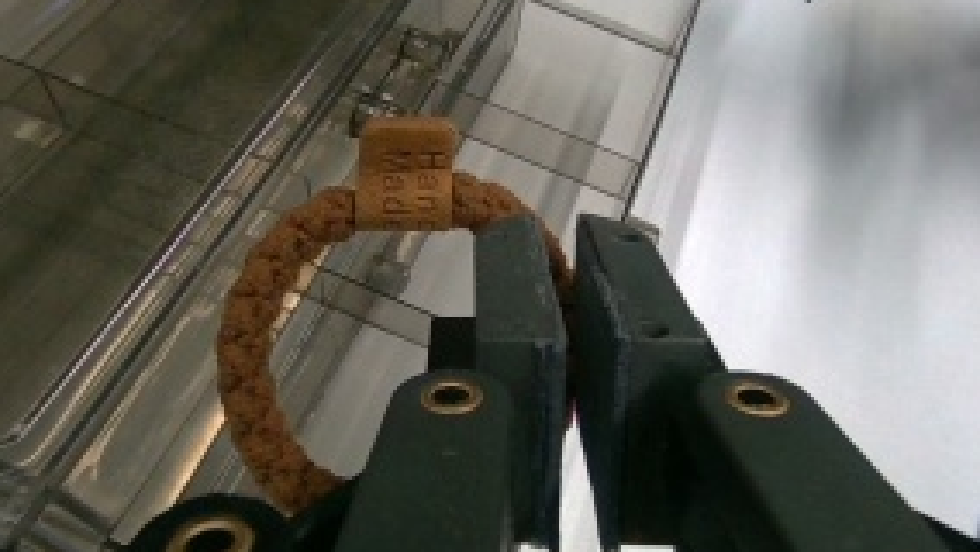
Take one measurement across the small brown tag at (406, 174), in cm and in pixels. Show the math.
Physical size: about 1.2 cm
Opposite edges: (360, 174), (450, 174)
Size in the image = 450 - 360 = 90 px
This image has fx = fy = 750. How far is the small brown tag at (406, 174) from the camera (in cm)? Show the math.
Depth = focal length * physical size / size in the image = 750 * 1.2 / 90 = 10.0 cm
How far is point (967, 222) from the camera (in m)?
0.29
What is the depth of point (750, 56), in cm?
32.8
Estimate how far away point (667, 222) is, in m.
0.27
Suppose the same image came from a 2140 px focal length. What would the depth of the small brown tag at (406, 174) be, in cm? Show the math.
Depth = focal length * physical size / size in the image = 2140 * 1.2 / 90 = 28.5 cm
